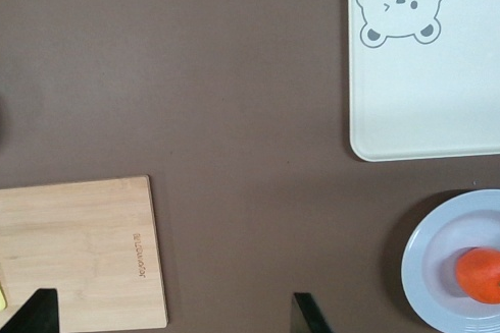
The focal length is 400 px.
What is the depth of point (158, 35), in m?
0.544
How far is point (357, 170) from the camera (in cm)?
56.1
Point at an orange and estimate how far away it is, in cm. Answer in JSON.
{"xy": [488, 275], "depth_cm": 51.4}
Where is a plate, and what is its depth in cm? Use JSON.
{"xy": [436, 17], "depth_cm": 51.7}
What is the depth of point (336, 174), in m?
0.564
